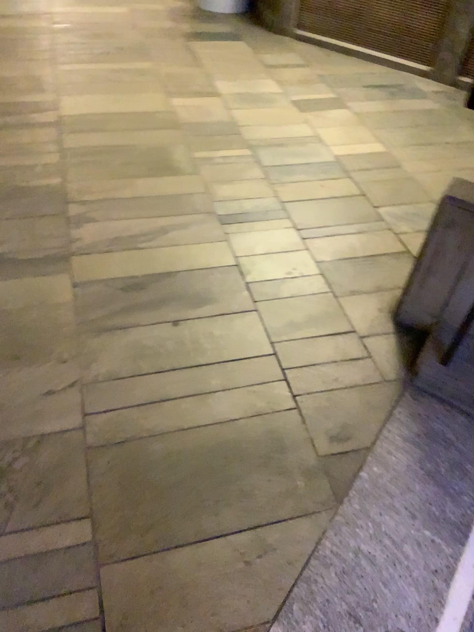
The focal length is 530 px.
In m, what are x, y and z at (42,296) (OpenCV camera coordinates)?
(-0.66, -0.04, 1.80)

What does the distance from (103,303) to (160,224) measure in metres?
0.50

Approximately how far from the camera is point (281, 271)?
2.00m

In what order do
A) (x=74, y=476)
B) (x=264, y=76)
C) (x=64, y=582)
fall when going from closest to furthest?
(x=64, y=582) → (x=74, y=476) → (x=264, y=76)

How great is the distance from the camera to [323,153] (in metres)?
2.71

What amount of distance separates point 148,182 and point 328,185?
838mm

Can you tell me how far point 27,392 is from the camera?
1513 mm

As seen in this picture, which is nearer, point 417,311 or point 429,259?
point 429,259

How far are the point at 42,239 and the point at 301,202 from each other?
111cm

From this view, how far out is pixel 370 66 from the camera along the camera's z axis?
11.9 ft

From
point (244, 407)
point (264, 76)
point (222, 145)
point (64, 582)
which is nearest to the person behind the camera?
point (64, 582)

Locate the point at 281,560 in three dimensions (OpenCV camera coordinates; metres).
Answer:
(0.11, 0.59, 1.24)

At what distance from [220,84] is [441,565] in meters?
2.89

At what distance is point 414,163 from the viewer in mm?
2701

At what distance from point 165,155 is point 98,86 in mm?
894

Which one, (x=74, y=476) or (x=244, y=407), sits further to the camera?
(x=244, y=407)

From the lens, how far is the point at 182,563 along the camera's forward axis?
1.22m

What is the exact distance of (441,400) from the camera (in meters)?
1.60

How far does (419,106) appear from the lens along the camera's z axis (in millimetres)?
3232

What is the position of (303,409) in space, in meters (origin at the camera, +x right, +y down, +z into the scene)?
(0.20, 0.30, 1.55)

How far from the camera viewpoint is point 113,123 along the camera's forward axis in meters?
2.77

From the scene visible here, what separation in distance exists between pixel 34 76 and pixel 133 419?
99.3 inches

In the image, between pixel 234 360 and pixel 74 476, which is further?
pixel 234 360
